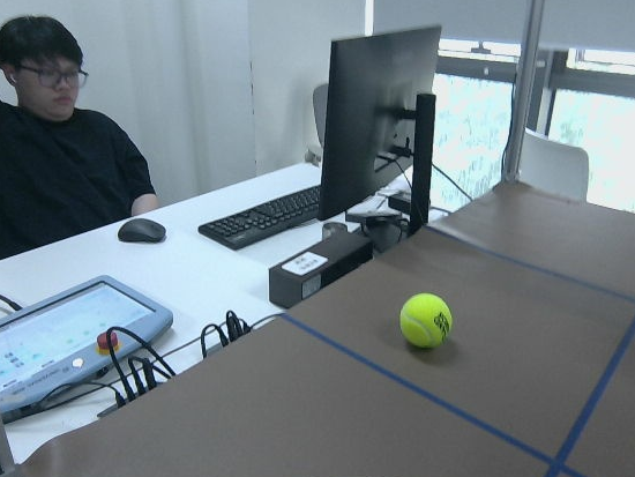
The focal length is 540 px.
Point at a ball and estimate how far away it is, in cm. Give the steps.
Position in the image: (425, 312)
Endpoints: (426, 293), (426, 347)
Apparent size = 347 - 293 = 54 px
Physical size ≈ 6.8 cm
Distance from the camera = focal length · physical size / apparent size = 540 · 6.8 / 54 = 68.0 cm
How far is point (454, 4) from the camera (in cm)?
254.7
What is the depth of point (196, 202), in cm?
142.9
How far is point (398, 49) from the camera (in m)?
1.069
